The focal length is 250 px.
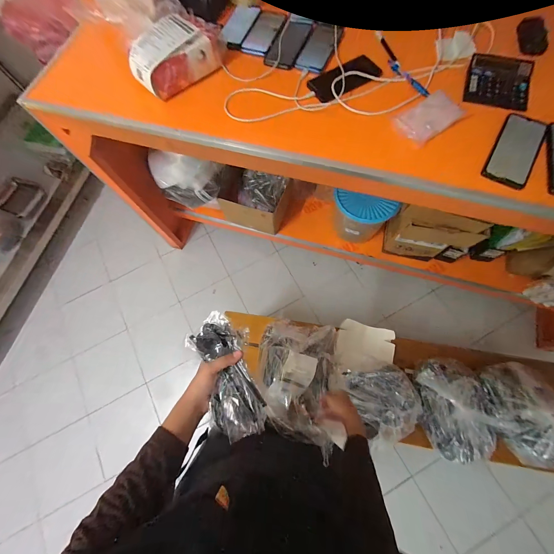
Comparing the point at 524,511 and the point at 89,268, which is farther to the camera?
the point at 89,268

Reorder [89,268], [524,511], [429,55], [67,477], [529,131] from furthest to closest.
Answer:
[89,268] → [67,477] → [524,511] → [429,55] → [529,131]

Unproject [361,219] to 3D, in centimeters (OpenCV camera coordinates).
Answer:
(34.3, -23.5, 102.8)

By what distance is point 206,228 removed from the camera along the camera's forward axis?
58.08 inches

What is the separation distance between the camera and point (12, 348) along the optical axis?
1355 mm

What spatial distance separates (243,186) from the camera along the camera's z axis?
3.876 ft

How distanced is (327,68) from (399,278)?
1.002 metres

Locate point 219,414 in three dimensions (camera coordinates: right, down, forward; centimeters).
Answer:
(-8.5, 20.5, 37.6)

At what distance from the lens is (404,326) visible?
1.335 metres

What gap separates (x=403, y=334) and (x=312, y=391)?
0.827 m

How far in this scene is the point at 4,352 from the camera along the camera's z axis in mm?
1332

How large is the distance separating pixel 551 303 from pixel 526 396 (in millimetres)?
725

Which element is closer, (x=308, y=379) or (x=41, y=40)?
(x=308, y=379)

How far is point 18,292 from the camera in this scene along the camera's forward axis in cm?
134.0

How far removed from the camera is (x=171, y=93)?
608 mm

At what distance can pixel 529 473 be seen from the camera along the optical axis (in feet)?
3.313

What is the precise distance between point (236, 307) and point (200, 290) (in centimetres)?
23.4

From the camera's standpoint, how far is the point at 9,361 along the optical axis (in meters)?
1.345

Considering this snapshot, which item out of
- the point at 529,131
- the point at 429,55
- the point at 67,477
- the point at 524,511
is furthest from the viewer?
the point at 67,477

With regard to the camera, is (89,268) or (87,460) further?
(89,268)

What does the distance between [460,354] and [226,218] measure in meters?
1.192

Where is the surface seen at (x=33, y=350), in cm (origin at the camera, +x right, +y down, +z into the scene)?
(-132.1, 39.7, 136.6)

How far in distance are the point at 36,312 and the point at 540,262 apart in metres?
2.512
